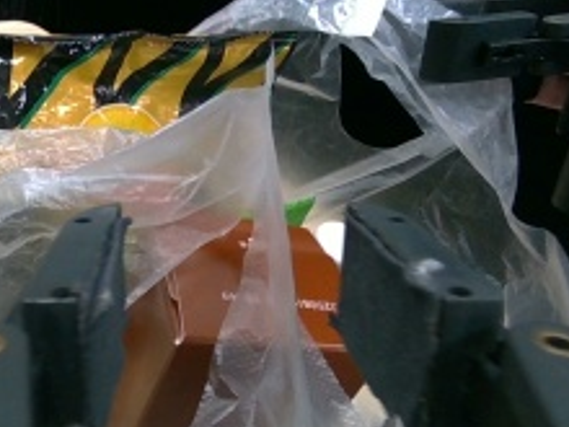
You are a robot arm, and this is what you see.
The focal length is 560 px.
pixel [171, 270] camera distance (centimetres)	12.0
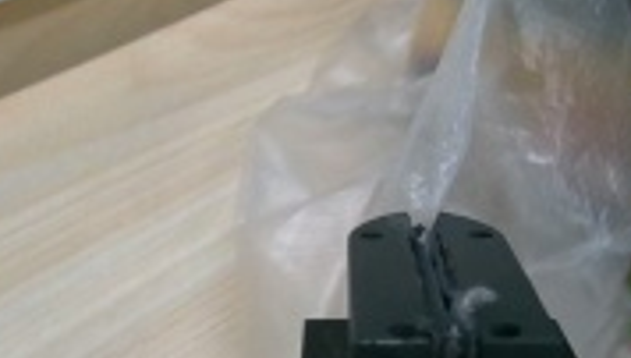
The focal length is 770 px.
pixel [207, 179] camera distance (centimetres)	17.6
